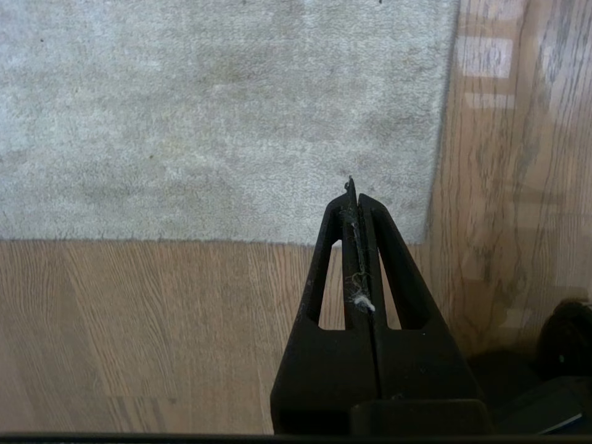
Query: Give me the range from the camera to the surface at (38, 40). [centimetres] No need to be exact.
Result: ~45 centimetres
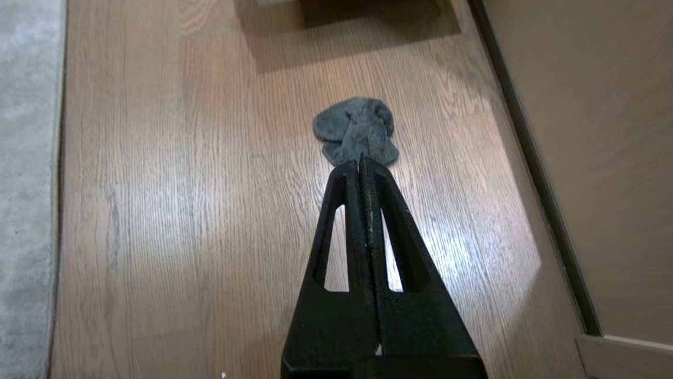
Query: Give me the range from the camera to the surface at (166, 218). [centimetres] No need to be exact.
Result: ~71 centimetres
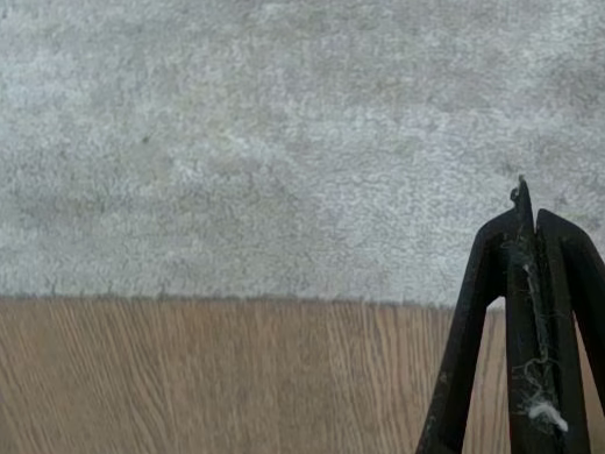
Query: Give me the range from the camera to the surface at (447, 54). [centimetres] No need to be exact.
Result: ~44 centimetres
